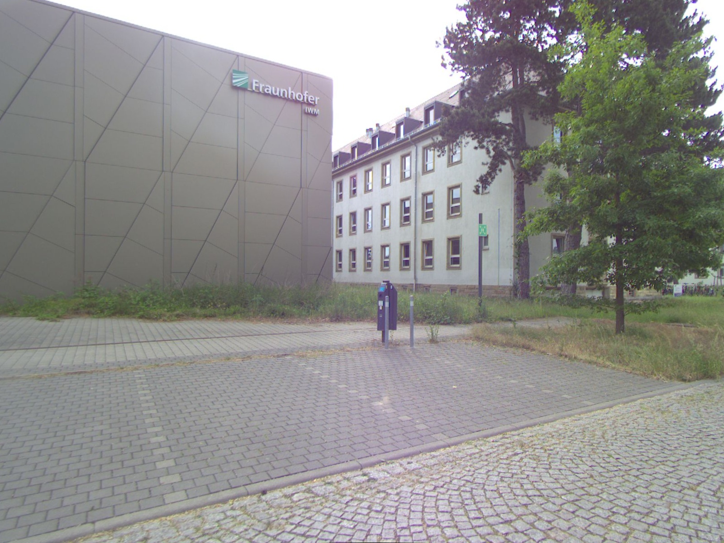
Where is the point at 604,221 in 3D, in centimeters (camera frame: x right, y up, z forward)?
(563, 112, 1016)

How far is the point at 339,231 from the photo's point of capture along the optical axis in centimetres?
4552

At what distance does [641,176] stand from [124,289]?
14663mm

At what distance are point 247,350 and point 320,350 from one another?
55.1 inches

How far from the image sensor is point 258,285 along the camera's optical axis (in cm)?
1563

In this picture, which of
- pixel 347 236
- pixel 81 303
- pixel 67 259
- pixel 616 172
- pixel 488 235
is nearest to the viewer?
pixel 616 172

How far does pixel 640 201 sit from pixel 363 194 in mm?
32289

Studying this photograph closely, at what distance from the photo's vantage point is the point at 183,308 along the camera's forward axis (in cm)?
1403

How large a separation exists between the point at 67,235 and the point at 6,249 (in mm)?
1697

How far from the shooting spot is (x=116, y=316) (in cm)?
1271

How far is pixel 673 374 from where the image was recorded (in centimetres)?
719

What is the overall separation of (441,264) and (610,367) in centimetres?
2400

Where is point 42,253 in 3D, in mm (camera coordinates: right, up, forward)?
(-10544, 581, 15104)

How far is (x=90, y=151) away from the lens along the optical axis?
51.7 feet

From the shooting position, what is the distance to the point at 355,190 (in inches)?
1684

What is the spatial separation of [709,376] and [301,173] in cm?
1603

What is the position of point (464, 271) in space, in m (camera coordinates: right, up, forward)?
(6.88, 0.02, 29.56)

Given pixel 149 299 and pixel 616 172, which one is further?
pixel 149 299

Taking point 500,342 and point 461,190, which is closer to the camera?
point 500,342

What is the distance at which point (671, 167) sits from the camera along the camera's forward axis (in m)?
10.5

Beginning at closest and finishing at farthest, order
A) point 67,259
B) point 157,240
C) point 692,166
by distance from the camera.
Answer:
point 692,166 → point 67,259 → point 157,240

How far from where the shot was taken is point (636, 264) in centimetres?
953

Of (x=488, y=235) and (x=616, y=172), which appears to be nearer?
(x=616, y=172)
